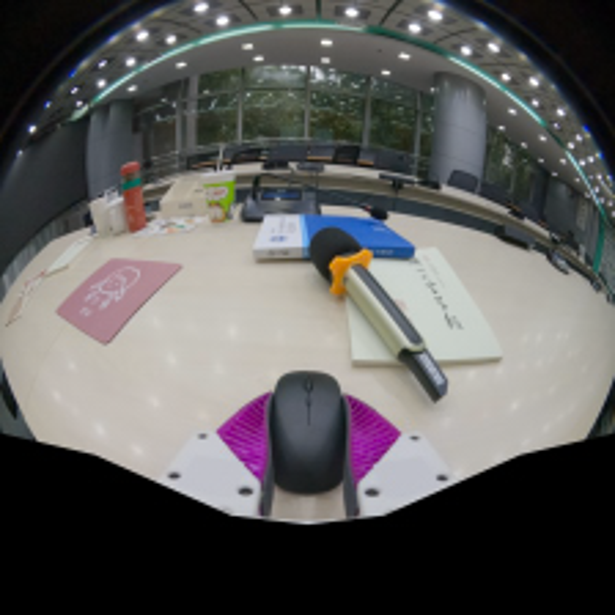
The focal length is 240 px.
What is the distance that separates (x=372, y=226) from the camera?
48.9 cm

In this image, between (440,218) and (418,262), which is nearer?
(418,262)

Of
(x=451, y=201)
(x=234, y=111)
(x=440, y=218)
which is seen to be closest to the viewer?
(x=451, y=201)

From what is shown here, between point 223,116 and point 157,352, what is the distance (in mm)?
5570

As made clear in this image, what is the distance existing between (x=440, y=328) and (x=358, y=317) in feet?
0.357

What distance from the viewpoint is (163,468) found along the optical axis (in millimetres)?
135

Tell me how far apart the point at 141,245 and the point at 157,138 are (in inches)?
217.32

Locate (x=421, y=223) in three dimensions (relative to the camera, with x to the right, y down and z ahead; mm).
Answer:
(359, -262, 668)

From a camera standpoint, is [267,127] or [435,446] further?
[267,127]

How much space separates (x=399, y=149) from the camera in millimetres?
4349

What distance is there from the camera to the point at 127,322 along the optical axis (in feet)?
0.879

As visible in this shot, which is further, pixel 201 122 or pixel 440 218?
pixel 201 122

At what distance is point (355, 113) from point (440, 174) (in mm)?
2452

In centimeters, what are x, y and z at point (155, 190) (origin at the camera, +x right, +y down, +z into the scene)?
(-131.0, -99.4, 156.2)

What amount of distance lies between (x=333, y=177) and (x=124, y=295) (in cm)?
156.1

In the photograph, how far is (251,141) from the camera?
412.2 cm

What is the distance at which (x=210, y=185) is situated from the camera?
48.1 centimetres

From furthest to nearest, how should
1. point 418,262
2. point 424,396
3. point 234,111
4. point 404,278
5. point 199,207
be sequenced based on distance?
1. point 234,111
2. point 199,207
3. point 418,262
4. point 404,278
5. point 424,396

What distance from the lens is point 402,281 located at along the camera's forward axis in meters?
0.352

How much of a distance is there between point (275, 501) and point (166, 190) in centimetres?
216.5

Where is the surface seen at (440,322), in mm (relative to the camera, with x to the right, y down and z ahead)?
(171, 20, 277)

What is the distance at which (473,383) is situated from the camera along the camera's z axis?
213mm

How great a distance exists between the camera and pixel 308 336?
0.885 feet
